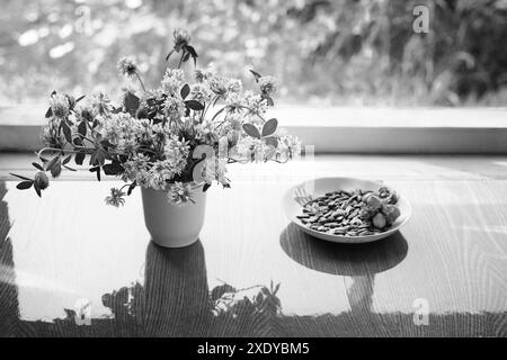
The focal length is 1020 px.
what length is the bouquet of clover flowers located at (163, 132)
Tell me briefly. The maximum extent of the bouquet of clover flowers located at (163, 132) is roughly 287 mm.
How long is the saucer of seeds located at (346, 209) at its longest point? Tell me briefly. The physical length of the saucer of seeds located at (346, 209) comes to roughly 153 mm.
